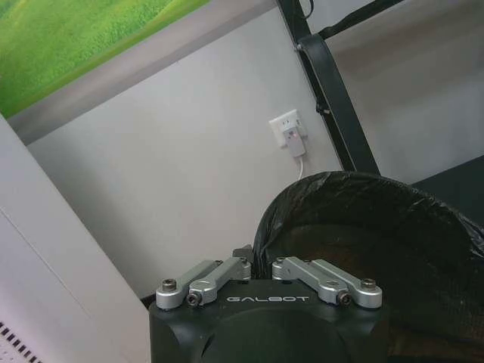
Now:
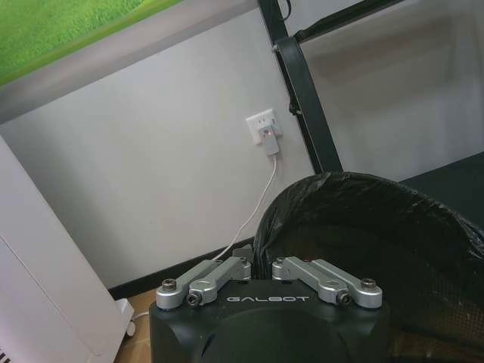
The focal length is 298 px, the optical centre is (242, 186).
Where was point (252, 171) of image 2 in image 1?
[279, 174]
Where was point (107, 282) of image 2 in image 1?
[136, 289]
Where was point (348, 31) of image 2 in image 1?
[372, 23]
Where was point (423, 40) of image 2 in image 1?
[455, 25]
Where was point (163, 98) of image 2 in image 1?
[185, 106]
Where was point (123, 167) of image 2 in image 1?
[149, 178]
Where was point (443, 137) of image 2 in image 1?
[480, 126]
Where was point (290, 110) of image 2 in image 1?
[317, 110]
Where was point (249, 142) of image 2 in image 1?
[274, 144]
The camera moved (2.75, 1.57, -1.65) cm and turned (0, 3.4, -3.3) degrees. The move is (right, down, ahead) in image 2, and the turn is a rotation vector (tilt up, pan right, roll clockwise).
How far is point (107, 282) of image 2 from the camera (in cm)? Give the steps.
Match in image 1: (136, 289)
Lens distortion: small
Corrected for the turn = (136, 289) rotated by (0, -3.4, 3.3) degrees = (110, 285)
Shift in x = 110 - 107 = 3 px, too small to triangulate
Depth ~ 105.4 cm
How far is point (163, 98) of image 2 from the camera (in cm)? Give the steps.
Match in image 1: (185, 106)
Lens distortion: small
Corrected for the turn = (185, 106) rotated by (0, -3.4, 3.3) degrees = (171, 101)
Shift in x = 171 - 163 = 8 px, too small to triangulate
Depth ~ 84.0 cm
